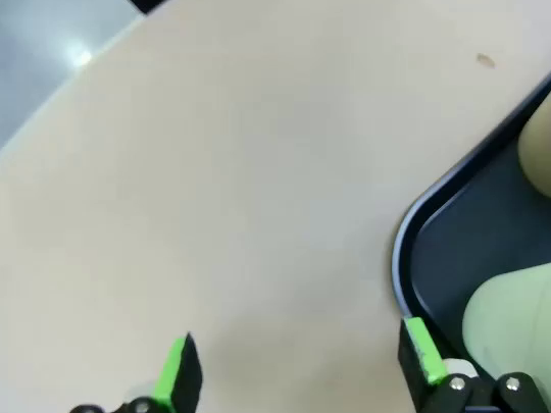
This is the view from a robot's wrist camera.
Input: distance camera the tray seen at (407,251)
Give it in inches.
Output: around 9 inches
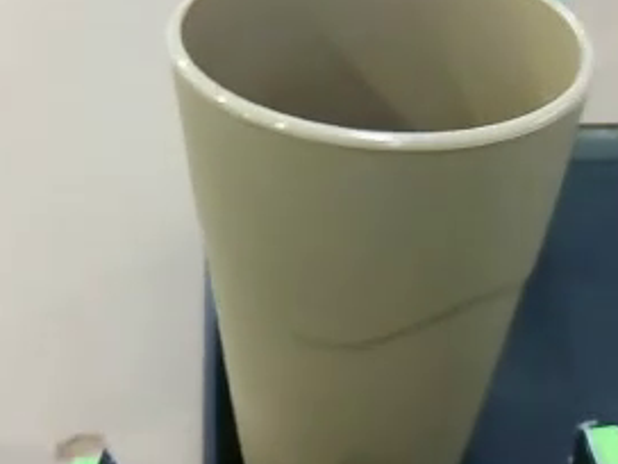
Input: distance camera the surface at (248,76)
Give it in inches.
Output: around 8 inches
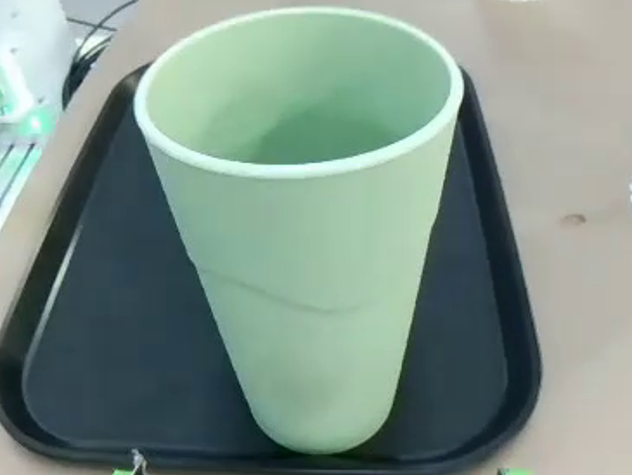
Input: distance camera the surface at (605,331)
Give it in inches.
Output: around 11 inches
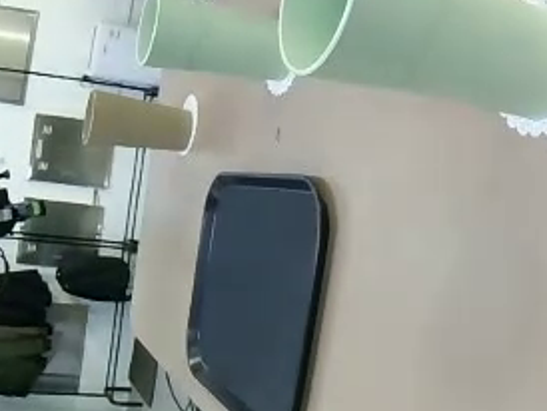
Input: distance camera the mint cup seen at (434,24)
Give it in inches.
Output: around 14 inches
